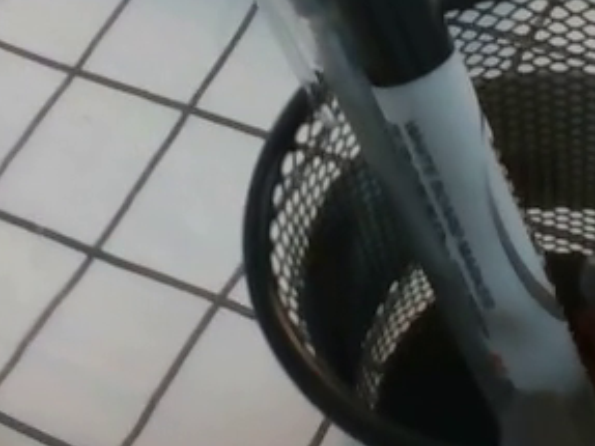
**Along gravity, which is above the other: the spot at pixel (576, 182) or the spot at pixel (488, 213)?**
The spot at pixel (488, 213)

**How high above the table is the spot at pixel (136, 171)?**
Around 0 mm

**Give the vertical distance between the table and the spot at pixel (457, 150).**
Around 98 mm

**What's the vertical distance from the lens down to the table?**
Around 259 mm

